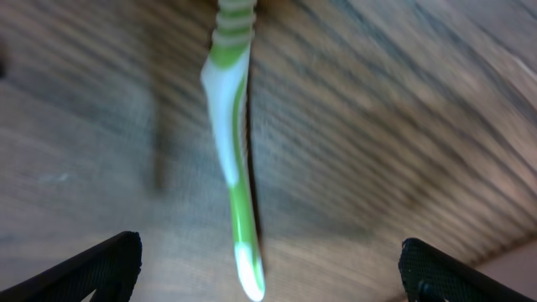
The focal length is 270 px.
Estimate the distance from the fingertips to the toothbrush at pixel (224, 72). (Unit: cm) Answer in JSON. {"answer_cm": 6.0}
